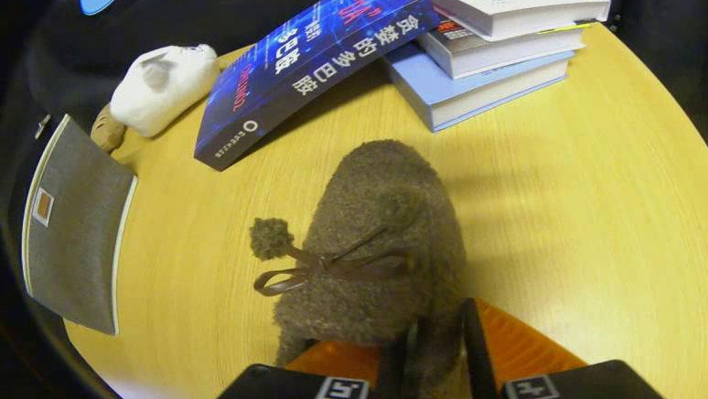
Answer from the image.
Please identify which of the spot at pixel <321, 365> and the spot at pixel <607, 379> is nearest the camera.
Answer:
The spot at pixel <607, 379>
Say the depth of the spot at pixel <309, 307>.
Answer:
0.112 metres
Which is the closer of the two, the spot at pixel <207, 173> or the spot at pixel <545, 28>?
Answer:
The spot at pixel <545, 28>
